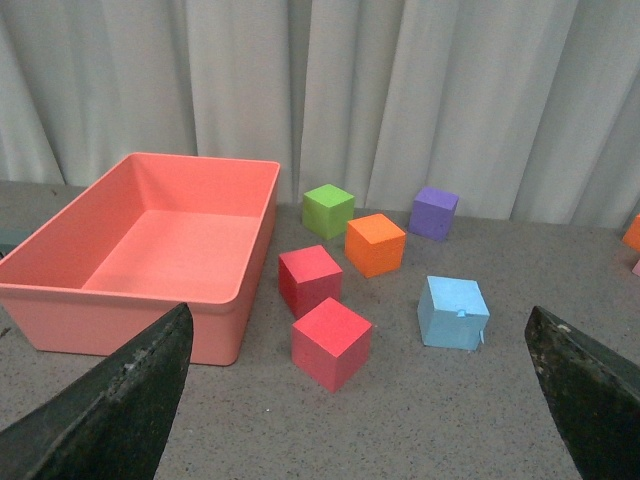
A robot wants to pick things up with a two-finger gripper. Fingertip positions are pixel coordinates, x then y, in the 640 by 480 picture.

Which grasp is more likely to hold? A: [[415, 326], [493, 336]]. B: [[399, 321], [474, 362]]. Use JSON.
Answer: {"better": "A", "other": "slips"}

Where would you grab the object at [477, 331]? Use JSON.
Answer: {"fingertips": [[415, 298], [485, 336]]}

